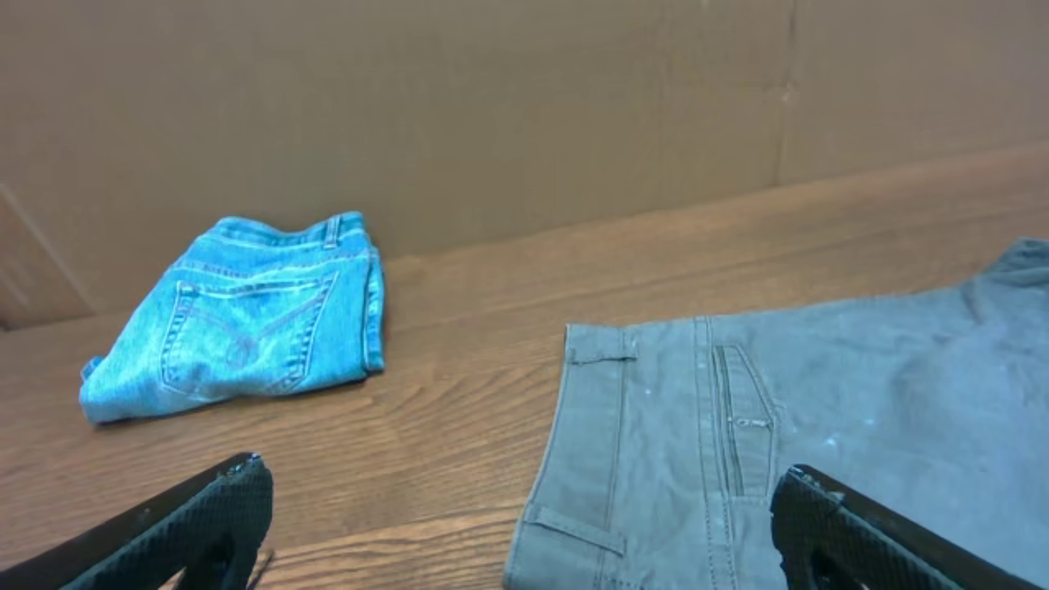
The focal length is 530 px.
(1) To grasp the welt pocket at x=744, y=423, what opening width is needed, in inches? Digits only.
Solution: 1.4
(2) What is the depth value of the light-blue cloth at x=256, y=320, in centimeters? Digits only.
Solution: 45.2
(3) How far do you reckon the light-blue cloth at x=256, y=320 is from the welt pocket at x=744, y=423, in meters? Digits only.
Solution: 0.390
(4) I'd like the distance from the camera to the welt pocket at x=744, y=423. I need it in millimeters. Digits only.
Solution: 325
